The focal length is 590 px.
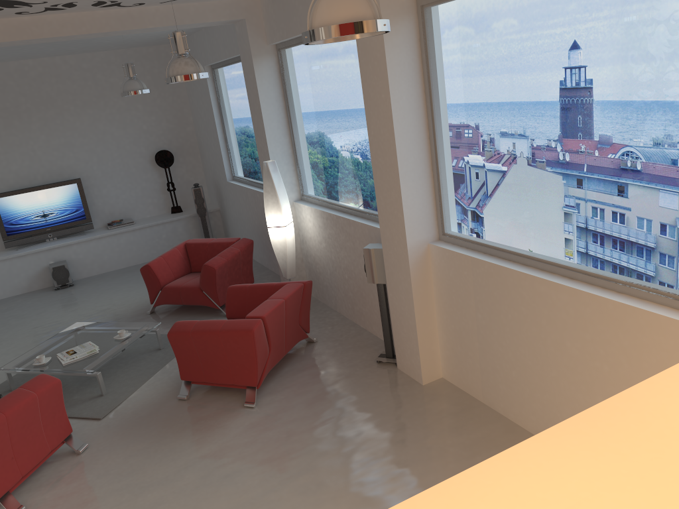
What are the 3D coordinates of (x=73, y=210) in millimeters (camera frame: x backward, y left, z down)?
(-9742, 4411, -731)

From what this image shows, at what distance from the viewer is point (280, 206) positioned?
21.3ft

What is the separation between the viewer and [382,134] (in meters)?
4.49

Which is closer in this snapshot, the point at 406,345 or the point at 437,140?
the point at 437,140

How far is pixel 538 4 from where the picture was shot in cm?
328

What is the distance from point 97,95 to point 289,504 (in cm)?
825

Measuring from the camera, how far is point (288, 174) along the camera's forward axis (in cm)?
701

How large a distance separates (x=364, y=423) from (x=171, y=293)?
11.9ft

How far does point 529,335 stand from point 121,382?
3967 mm

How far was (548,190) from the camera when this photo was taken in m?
3.57

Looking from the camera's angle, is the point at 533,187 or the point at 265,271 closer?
the point at 533,187

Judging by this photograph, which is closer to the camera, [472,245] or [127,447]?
[472,245]

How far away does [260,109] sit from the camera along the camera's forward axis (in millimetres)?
6730

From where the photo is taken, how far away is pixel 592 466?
118cm

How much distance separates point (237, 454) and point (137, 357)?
2405mm

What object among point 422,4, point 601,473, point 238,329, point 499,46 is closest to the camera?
point 601,473

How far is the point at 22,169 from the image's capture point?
9.51 meters

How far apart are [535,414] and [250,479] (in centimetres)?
201

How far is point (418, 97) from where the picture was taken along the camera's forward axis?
4.36m

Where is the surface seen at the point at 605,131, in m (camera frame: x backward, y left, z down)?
(-3.11, -1.40, -0.65)

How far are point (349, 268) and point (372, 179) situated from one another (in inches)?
43.1

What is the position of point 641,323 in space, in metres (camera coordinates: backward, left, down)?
(-3.06, -1.57, 0.36)

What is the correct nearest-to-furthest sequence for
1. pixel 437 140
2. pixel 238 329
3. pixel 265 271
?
pixel 437 140
pixel 238 329
pixel 265 271
